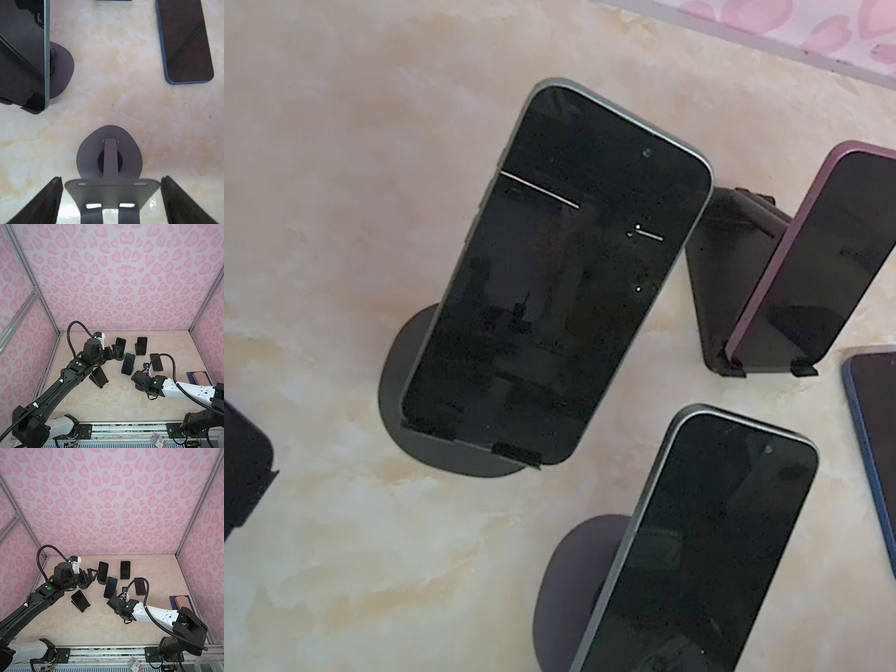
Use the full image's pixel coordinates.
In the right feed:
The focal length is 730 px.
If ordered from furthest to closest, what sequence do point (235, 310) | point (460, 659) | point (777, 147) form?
1. point (777, 147)
2. point (235, 310)
3. point (460, 659)

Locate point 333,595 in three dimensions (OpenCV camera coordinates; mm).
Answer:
(-82, 97, 340)

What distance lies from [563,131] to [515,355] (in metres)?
0.088

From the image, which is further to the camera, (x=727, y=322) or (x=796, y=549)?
(x=727, y=322)

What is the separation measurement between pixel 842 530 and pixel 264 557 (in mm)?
289

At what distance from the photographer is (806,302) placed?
389mm

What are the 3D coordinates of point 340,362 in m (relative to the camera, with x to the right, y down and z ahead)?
(-0.089, 0.010, 0.377)

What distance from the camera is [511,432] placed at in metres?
0.327

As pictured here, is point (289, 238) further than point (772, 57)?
No

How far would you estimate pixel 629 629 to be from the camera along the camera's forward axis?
30.4 centimetres

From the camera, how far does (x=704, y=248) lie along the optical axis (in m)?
0.456

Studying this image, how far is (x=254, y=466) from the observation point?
1.036 ft

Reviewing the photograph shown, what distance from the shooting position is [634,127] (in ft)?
0.851

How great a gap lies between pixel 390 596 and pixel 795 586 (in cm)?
20.4

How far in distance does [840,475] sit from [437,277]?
0.256 metres

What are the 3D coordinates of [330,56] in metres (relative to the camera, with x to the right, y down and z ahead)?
(-0.110, -0.137, 0.434)

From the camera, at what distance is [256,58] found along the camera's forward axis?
1.380ft

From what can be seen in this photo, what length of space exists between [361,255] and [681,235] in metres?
0.178

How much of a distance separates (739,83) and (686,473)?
0.348 meters

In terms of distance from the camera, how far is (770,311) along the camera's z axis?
15.27 inches

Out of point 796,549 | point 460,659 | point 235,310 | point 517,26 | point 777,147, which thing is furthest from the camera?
point 777,147

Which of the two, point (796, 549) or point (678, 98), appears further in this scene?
point (678, 98)

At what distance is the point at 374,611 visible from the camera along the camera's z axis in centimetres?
34.2
